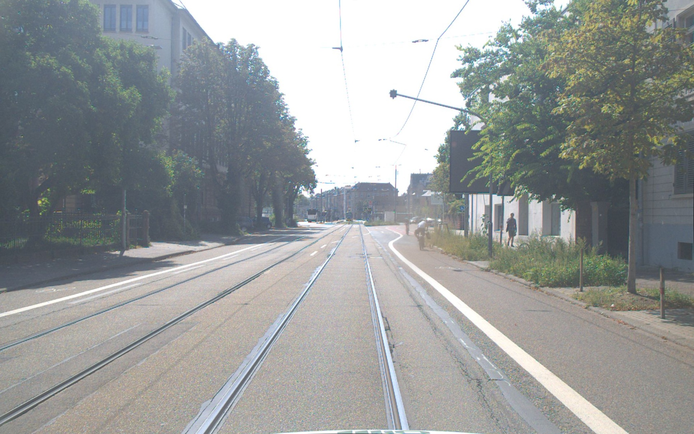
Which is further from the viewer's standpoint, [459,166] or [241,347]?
[459,166]

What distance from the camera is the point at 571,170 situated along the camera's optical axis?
1949cm

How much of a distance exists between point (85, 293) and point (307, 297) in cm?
474

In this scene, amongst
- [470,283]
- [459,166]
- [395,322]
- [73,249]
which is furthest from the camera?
[459,166]

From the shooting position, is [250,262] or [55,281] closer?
[55,281]

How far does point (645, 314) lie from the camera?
31.9ft

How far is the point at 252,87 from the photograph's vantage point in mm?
45872

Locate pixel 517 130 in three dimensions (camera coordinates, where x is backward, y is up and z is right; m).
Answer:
(-22.16, 3.00, 6.26)

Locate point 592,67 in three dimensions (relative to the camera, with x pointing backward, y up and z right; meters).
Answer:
(-10.91, 2.59, 4.49)

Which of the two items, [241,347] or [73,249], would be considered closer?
[241,347]

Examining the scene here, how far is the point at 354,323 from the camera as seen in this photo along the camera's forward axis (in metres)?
8.65

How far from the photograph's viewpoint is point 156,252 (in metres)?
25.3

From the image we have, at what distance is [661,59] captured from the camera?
399 inches

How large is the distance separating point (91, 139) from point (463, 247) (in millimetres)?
14656

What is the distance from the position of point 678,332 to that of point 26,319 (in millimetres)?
9628

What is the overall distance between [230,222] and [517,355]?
44.5m

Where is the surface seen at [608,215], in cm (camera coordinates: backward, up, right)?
(-2247, -8, 987)

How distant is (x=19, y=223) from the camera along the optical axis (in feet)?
61.2

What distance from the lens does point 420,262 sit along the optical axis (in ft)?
69.3

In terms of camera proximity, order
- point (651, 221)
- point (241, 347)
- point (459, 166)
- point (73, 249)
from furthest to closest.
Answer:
point (459, 166), point (73, 249), point (651, 221), point (241, 347)

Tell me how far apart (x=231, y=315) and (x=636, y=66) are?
344 inches

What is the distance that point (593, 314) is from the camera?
391 inches

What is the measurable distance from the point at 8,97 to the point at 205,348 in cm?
1730
